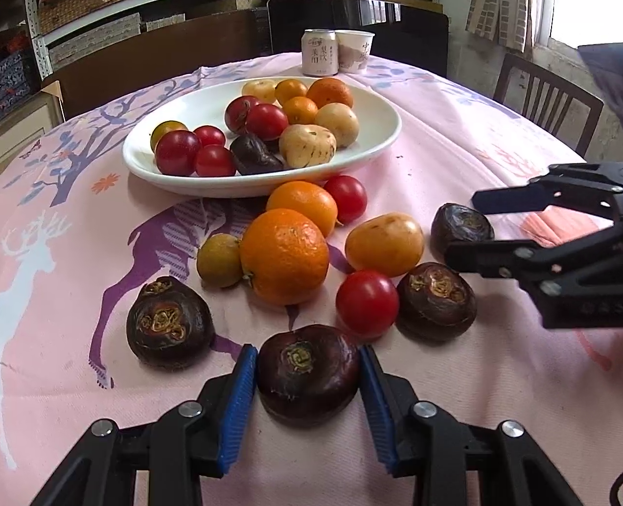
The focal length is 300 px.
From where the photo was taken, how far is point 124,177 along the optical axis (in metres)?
0.245

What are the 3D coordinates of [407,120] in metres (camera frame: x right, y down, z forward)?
(0.114, -0.160, 0.323)

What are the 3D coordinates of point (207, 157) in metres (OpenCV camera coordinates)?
(-0.073, -0.069, 0.198)

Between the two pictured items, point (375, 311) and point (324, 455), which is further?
point (375, 311)

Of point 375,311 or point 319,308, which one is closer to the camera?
point 375,311

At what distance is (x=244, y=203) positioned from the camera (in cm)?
21.2

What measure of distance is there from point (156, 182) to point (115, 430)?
16.1cm

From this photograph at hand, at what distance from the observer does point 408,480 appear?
3.49 inches

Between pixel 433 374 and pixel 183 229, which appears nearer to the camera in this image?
pixel 433 374

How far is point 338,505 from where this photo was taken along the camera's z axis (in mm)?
84

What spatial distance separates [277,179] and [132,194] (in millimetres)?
144

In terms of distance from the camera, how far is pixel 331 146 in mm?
207

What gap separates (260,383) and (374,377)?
0.044 metres

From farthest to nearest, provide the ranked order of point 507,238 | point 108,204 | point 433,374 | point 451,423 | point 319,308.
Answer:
point 108,204 → point 507,238 → point 319,308 → point 433,374 → point 451,423

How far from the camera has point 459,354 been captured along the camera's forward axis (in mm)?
127

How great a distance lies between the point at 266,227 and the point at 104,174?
0.800ft

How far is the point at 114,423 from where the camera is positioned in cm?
6.1

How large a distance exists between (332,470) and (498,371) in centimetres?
9.1

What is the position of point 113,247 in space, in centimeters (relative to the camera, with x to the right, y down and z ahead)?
(-14.2, -0.7, 18.4)

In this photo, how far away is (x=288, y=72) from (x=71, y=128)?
0.426 meters

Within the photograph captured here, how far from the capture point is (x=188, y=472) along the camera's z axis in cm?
5.0

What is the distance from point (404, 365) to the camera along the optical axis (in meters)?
0.126

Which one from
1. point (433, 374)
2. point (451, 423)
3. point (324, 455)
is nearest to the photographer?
point (451, 423)
